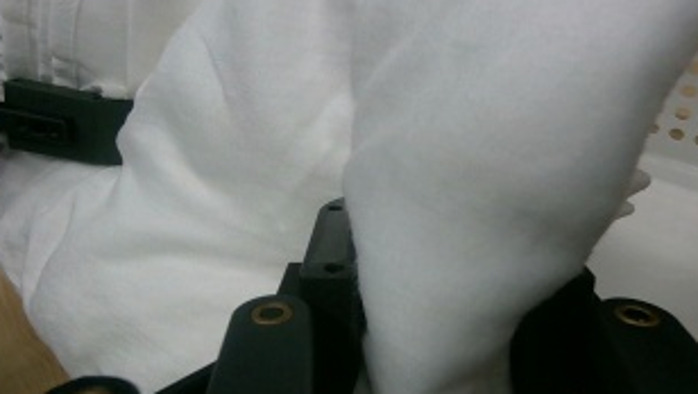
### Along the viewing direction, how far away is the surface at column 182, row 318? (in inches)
Its depth is about 4.1 in.

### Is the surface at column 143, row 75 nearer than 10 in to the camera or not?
yep

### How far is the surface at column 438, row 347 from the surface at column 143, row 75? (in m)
Estimated: 0.145 m.

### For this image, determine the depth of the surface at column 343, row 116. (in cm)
10.4 cm.

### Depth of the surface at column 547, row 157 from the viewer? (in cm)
It's 4.9 cm away.

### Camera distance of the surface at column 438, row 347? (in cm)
About 6.2 cm from the camera.

